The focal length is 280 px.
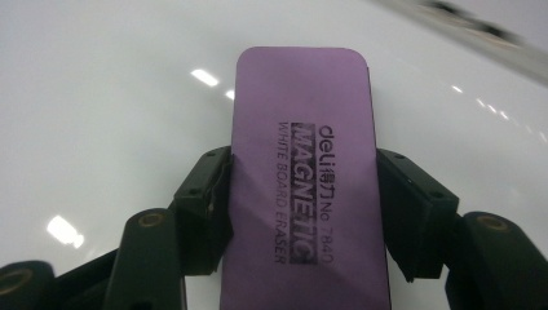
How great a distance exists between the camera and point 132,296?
0.046 m

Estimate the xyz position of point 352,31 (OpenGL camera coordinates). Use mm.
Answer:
(41, 64, -145)

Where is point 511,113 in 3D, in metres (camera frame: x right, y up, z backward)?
(0.113, 0.020, -0.133)

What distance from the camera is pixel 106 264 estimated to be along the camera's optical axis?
0.204ft

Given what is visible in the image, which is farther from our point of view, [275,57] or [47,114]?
[47,114]

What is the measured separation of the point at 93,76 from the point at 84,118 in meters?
0.022

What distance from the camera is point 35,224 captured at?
0.381ft

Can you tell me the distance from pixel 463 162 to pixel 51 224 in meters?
0.180

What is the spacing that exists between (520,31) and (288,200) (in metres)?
0.177

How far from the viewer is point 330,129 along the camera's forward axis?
89 millimetres

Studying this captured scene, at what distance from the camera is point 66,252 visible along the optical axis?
11.3 centimetres

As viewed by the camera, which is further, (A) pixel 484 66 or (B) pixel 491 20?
(B) pixel 491 20

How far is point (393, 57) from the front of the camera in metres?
0.141

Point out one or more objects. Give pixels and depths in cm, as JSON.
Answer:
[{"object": "purple whiteboard eraser", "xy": [304, 186], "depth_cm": 8.4}]

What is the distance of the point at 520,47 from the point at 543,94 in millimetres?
27

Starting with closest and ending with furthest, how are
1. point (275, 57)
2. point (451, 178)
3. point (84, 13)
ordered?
point (275, 57) < point (451, 178) < point (84, 13)

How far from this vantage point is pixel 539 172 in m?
0.124

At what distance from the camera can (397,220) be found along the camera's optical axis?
7.6 cm
